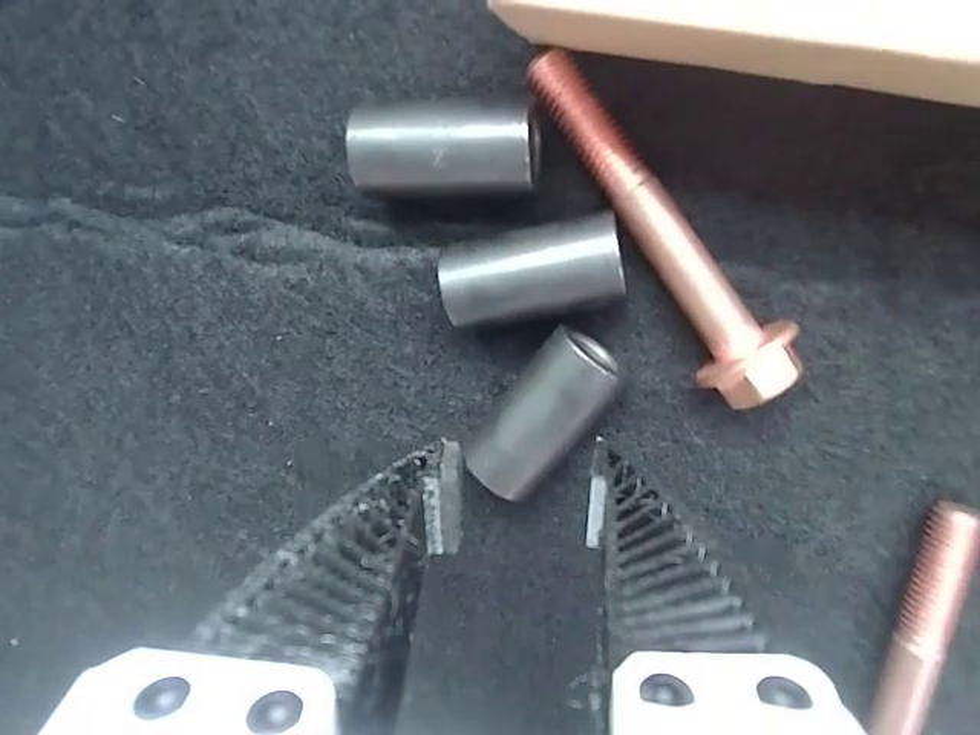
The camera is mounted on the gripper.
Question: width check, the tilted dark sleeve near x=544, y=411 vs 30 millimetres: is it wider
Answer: nope

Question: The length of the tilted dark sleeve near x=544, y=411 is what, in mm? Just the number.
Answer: 39

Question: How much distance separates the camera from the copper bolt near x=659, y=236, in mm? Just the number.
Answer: 136

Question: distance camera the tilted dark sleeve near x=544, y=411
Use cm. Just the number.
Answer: 14.1

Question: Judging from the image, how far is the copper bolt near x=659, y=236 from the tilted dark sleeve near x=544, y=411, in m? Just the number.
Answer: 0.041

